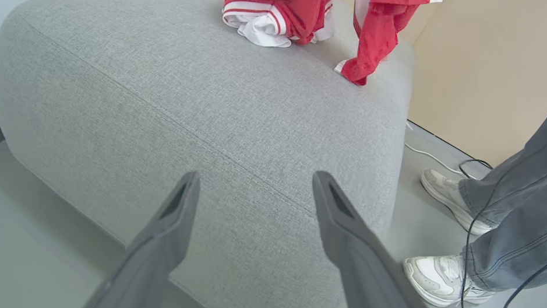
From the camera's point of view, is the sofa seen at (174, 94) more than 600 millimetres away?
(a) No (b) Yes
a
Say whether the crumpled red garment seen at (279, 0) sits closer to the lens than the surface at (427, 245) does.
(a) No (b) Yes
b
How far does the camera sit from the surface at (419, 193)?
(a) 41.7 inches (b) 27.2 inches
a
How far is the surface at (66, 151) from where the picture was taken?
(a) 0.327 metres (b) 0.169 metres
a
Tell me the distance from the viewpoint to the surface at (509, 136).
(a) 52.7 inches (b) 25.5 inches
a
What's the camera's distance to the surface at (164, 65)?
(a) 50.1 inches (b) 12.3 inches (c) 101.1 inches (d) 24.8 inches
b
